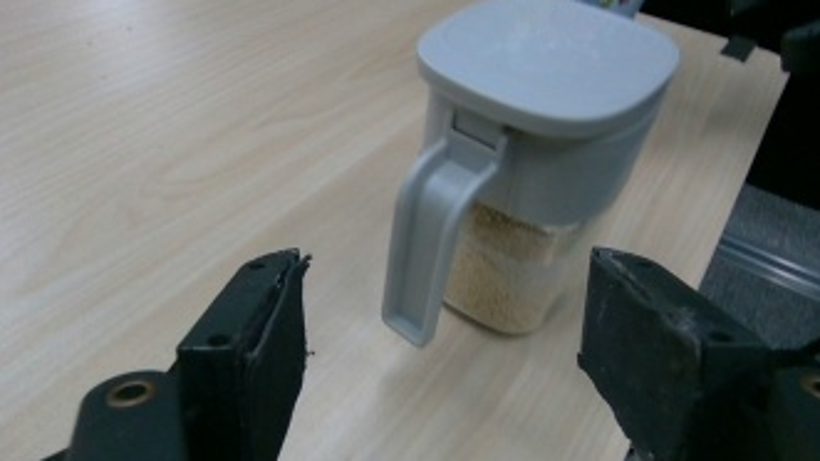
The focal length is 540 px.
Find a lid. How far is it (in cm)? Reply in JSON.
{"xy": [548, 63], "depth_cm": 17.1}
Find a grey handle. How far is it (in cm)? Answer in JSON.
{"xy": [457, 167], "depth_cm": 17.2}
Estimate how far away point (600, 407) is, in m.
0.215
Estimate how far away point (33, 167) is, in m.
0.295
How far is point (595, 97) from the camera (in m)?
0.160
